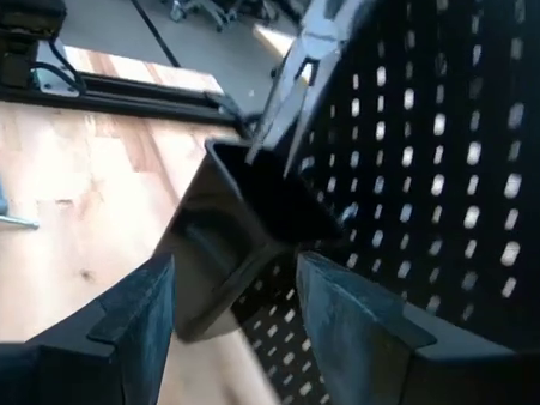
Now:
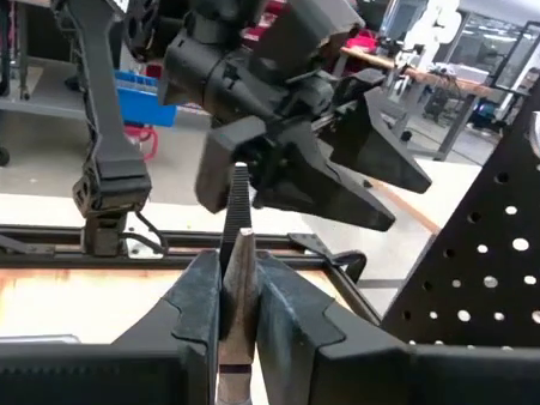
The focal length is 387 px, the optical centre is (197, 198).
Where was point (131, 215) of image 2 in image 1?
[43, 44]
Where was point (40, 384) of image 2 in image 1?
on the gripper
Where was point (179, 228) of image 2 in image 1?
[96, 71]
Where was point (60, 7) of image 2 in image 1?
out of view
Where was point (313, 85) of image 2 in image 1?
out of view
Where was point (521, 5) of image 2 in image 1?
out of view
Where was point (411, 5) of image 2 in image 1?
out of view
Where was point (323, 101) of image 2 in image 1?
out of view
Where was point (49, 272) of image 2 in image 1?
out of view
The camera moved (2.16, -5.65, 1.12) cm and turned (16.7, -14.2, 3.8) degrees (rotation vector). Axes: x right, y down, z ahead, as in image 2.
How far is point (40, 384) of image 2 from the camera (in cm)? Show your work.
Match in image 1: it moves with the camera, so can't triangulate
Depth by eye ≈ 3.4 cm
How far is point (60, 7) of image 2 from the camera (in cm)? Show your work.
Match in image 1: out of view, so can't triangulate
Depth by eye ≈ 48.8 cm
